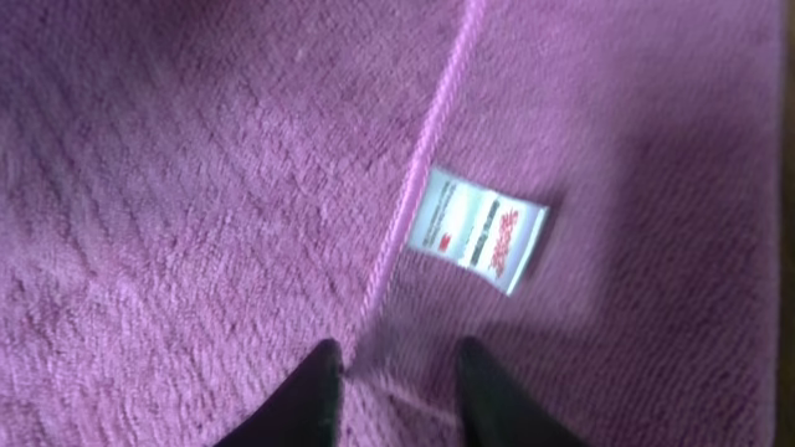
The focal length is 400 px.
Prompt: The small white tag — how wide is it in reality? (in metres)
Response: 0.022 meters wide.

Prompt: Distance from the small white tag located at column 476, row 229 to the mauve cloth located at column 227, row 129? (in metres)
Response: It's about 0.073 meters.

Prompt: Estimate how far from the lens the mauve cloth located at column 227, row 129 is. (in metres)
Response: The depth is 0.110 meters.

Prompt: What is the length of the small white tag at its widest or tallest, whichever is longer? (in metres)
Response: close to 0.033 meters

